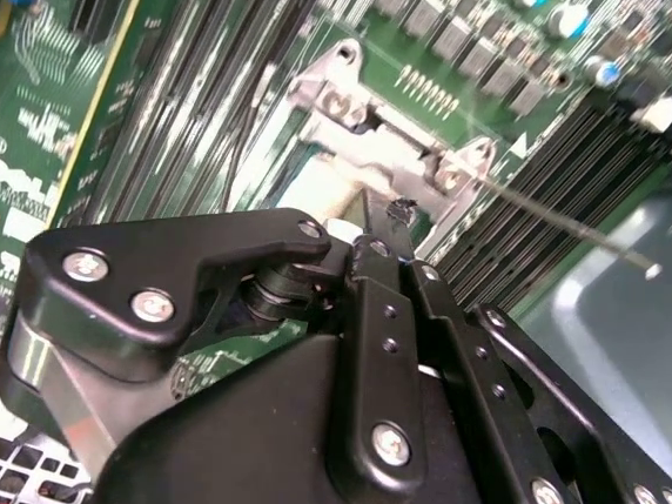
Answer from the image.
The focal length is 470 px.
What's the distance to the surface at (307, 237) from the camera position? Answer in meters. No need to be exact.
0.11 m.
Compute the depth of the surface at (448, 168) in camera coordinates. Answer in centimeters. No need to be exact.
15 cm.
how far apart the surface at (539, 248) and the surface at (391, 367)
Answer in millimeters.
122 mm.
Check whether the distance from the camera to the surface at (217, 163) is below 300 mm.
Yes.
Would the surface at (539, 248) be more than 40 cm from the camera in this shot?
No.
